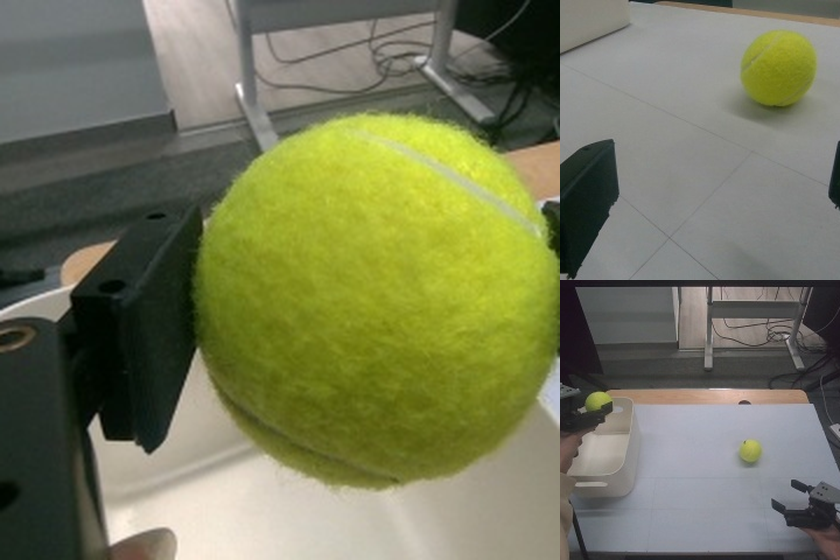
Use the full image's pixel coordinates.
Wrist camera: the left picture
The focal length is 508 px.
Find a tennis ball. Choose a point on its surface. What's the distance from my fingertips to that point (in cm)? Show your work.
Where the fingertips would meet: pixel (359, 258), depth ≈ 10.8 cm
Tennis ball: pixel (379, 299), depth ≈ 6.2 cm
Ahead = object depth - fingertip depth = 6.2 - 10.8 = -4.6 cm
Right of the fingertips ≈ 0.0 cm
Down from the fingertips ≈ 0.7 cm
Straight-line distance = √(ahead² + right² + down²) = √((-4.6)² + 0.0² + 0.7²) = 4.7 cm
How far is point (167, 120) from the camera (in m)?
1.644
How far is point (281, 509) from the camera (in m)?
0.272
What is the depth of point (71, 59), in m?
1.369
